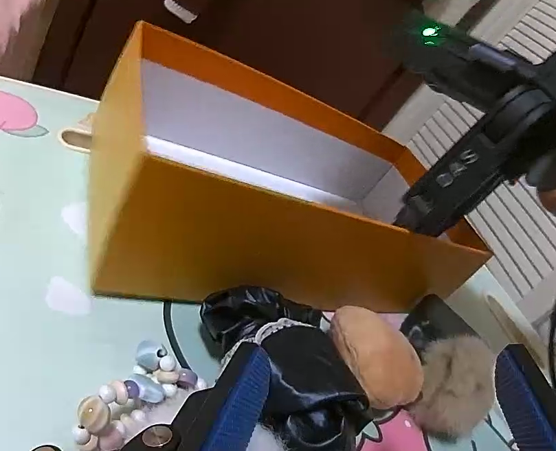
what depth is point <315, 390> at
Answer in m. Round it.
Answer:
0.12 m.
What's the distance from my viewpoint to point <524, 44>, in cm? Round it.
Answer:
76 cm.
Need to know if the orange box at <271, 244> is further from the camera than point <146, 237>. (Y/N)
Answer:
Y.
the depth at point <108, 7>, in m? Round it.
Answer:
0.69 m.
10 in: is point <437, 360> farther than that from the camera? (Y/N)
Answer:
N.
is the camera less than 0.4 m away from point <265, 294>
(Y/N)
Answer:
Y.
